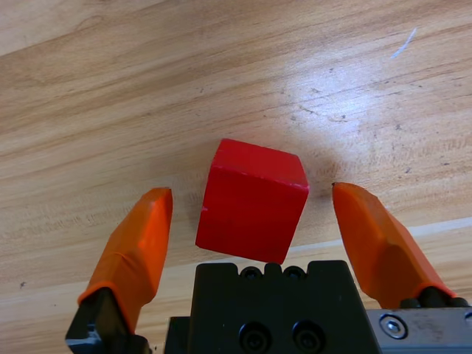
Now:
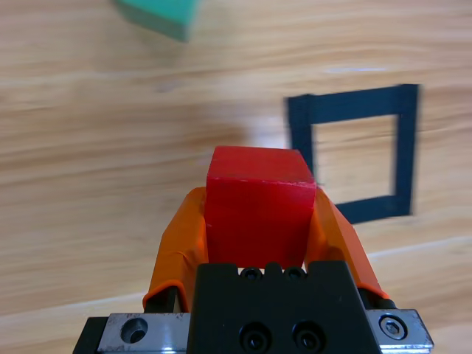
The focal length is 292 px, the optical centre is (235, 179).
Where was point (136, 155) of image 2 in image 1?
[295, 55]
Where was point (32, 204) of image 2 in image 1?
[166, 141]
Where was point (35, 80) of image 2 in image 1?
out of view
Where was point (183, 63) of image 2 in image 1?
out of view
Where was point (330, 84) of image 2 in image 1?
out of view
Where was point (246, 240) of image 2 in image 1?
moved
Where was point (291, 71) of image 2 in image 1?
out of view
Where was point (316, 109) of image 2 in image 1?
out of view
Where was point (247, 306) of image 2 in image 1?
on the gripper
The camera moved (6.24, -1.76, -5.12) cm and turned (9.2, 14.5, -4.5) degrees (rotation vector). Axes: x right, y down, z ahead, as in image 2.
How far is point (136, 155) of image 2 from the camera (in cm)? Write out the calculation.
Same point in image 1: (295, 55)
Lens distortion: small
Without the rotation = (295, 55) rotated by (-9.2, -14.5, 4.5) degrees = (226, 111)
Parallax in x = 226 − 136 = 90 px
Pixels from centre = 226 − 235 = -9 px
Depth = (focal length × move right − pixels from centre × move ahead) ÷ parallax = (292 × 6.24 − (-9) × (-5.12)) ÷ 90 = (1822.08 − 46.08) ÷ 90 = 1776 ÷ 90 = 19.7 cm
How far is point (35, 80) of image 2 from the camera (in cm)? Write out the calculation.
Same point in image 1: out of view, so can't triangulate
Depth ≈ 17.4 cm
